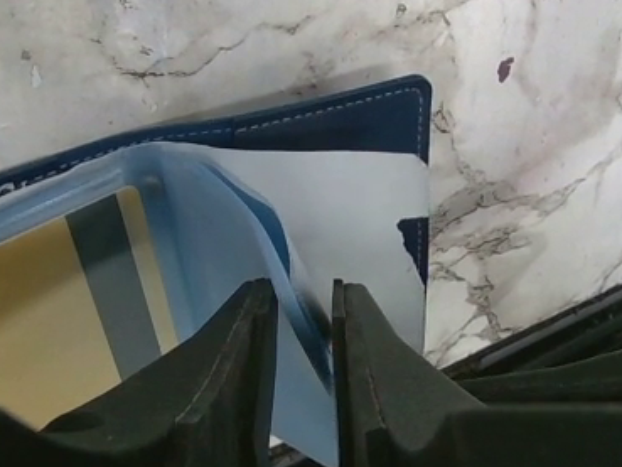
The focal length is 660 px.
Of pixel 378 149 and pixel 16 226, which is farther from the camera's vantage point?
pixel 378 149

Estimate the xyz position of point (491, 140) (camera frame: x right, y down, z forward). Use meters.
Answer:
(0.070, -0.036, 0.252)

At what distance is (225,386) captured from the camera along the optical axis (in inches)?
3.63

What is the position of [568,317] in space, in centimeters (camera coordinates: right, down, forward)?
(14.4, 4.7, 36.5)

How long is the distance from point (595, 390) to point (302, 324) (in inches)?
2.82

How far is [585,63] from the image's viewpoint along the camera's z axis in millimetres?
268

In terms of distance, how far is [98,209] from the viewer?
6.09 inches

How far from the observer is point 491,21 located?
0.729 feet

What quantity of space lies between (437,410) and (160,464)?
3.3 centimetres

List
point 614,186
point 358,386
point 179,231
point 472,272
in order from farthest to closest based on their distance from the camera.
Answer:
point 614,186 → point 472,272 → point 179,231 → point 358,386

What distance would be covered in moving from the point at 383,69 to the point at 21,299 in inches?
4.77

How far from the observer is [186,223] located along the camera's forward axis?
165 mm

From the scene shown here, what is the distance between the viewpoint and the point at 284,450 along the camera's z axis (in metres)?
0.27

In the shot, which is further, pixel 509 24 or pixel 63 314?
pixel 509 24

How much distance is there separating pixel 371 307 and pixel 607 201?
25.5 centimetres

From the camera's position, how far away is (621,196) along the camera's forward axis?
1.117 feet

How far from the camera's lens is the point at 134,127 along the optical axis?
0.16 meters

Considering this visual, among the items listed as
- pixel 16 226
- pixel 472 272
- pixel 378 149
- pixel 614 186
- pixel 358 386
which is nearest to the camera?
pixel 358 386

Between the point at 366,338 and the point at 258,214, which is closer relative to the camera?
the point at 366,338

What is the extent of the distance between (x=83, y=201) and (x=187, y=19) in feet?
0.16

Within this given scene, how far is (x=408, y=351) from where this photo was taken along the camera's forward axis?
0.10 meters

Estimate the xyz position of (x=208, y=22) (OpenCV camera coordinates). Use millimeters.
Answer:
(-25, -52, 162)

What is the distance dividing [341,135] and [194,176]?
0.05 metres
